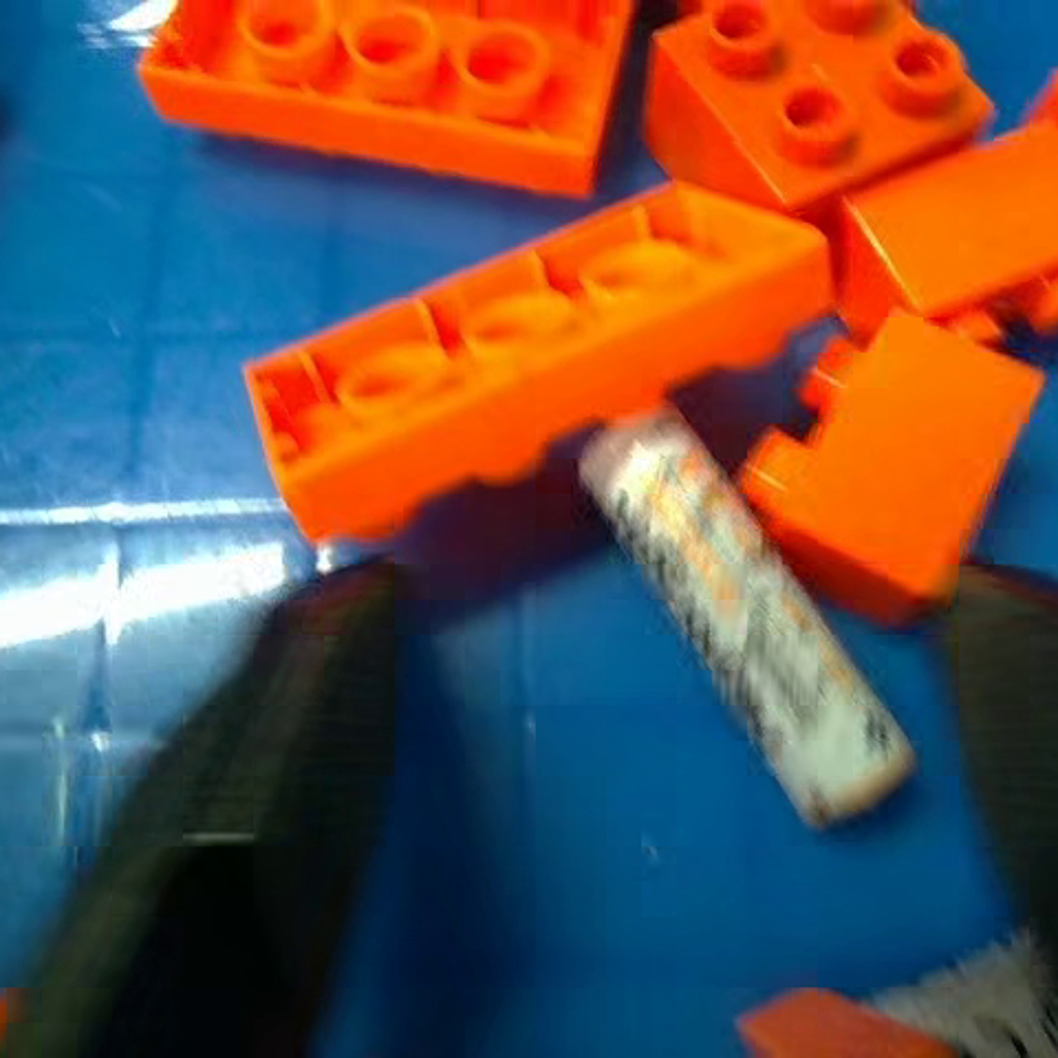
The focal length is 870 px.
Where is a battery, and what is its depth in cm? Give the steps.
Location: (746, 620)
Edges: (619, 422), (874, 808)
Apparent span = √((874 - 619)² + (808 - 422)²) = 463 px
True span ≈ 4.8 cm
Depth = focal length × true span / apparent span = 870 × 4.8 / 463 = 9.0 cm
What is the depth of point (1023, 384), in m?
0.097
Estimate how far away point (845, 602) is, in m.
0.100
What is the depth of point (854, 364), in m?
0.099
